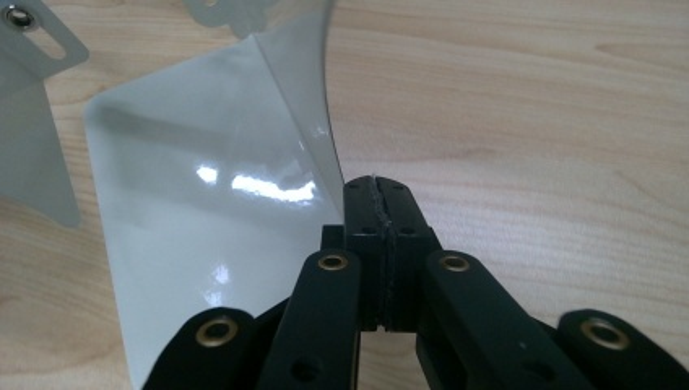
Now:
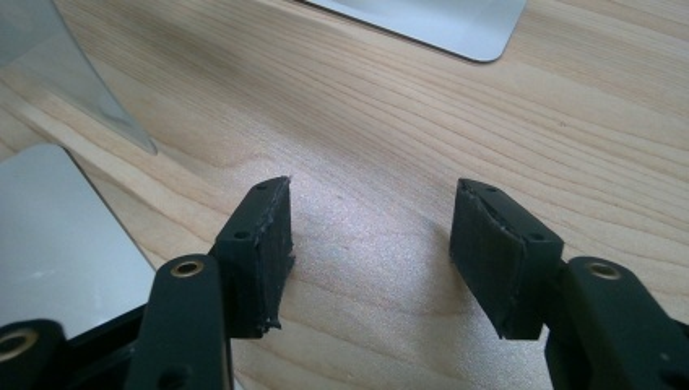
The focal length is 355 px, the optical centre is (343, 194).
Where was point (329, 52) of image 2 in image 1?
[69, 158]
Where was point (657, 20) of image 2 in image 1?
[381, 19]
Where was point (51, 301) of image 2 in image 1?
out of view
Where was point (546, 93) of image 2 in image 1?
[274, 138]
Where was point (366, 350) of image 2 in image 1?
out of view
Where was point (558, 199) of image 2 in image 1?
[278, 253]
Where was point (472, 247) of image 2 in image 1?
on the gripper
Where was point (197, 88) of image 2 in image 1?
out of view
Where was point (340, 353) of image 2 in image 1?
out of view
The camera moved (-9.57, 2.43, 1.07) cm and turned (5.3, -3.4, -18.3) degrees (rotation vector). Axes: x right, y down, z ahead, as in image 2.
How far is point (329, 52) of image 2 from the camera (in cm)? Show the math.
Same point in image 1: (69, 158)
Lens distortion: small
With the camera's turn undone = (69, 158) rotated by (-5.3, 3.4, 18.3) degrees = (123, 115)
Disparity in x = 123 − 329 = -206 px
Pixels from centre = 123 − 343 = -220 px
Depth = (focal length × move right − pixels from centre × move ahead) ÷ disparity = (355 × (-9.57) − (-220) × 1.07) ÷ (-206) = (-3397.35 − (-235.4)) ÷ (-206) = -3161.95 ÷ (-206) = 15.3 cm
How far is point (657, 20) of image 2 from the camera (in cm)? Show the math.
Same point in image 1: (381, 19)
Lens distortion: small
With the camera's turn undone = (381, 19) rotated by (-5.3, 3.4, 18.3) degrees = (447, 79)
Disparity in x = 447 − 657 = -210 px
Pixels from centre = 447 − 343 = 104 px
Depth = (focal length × move right − pixels from centre × move ahead) ÷ disparity = (355 × (-9.57) − 104 × 1.07) ÷ (-210) = (-3397.35 − 111.28) ÷ (-210) = -3508.63 ÷ (-210) = 16.7 cm
